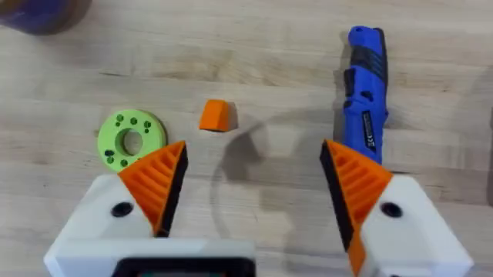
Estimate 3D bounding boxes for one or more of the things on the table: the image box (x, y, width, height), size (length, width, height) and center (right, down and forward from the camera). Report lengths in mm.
- orange block: [199, 99, 31, 33], [36, 25, 88], [-35, -27, 347] mm
- blue electric screwdriver: [344, 26, 44, 138], [164, 48, 45], [148, -56, 357] mm
- green plastic ring: [98, 110, 69, 62], [91, 70, 22], [-157, -3, 387] mm

